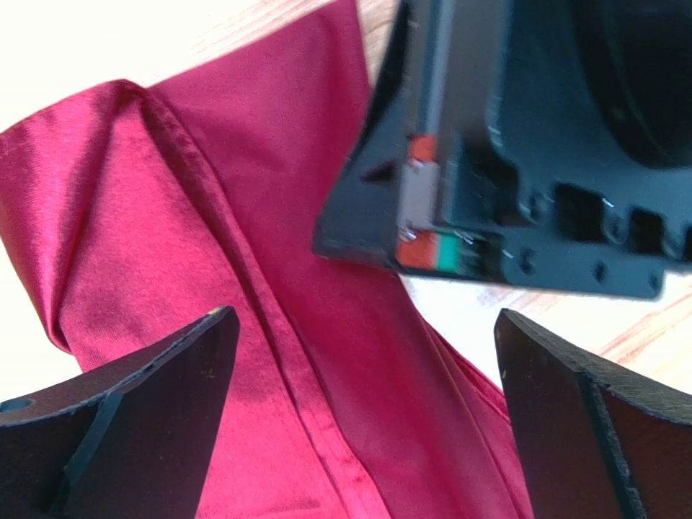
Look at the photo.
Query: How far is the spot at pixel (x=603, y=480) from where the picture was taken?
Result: Around 8.0 centimeters.
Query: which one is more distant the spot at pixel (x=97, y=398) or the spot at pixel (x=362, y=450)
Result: The spot at pixel (x=362, y=450).
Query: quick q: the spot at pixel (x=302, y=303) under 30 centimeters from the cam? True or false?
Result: True.
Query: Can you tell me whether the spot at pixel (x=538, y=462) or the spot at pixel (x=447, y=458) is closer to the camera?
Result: The spot at pixel (x=538, y=462).
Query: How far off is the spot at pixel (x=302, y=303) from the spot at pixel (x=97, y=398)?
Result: Around 12.5 centimeters.
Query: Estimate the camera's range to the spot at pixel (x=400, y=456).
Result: Around 21.1 centimeters.
